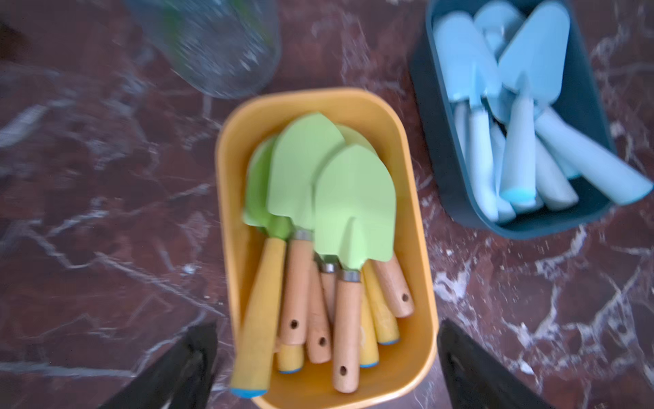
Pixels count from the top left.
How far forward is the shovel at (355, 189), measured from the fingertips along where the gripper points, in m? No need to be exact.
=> 0.13 m or so.
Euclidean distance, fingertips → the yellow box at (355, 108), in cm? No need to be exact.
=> Something like 18 cm.
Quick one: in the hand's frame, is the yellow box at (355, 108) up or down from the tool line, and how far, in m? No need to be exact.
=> The gripper should go 0.06 m up.
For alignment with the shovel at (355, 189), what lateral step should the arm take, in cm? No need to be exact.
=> Just about 3 cm to the right.
